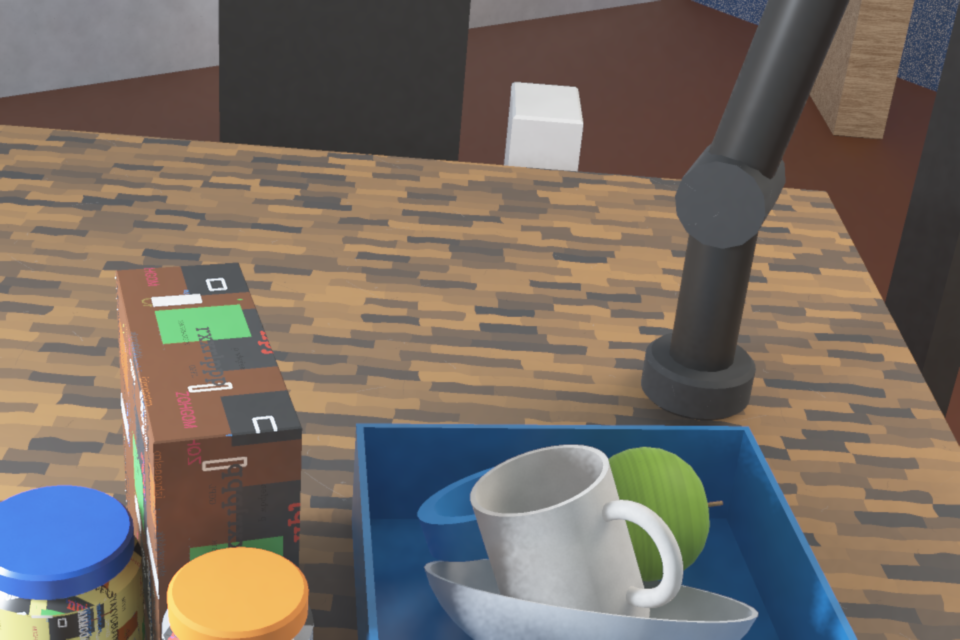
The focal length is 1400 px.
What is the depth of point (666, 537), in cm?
71.3
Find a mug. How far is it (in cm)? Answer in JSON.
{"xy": [569, 534], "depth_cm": 72.0}
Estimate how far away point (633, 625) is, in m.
0.69
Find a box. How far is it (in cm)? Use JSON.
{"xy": [202, 424], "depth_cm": 64.6}
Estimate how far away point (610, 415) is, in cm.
107.2
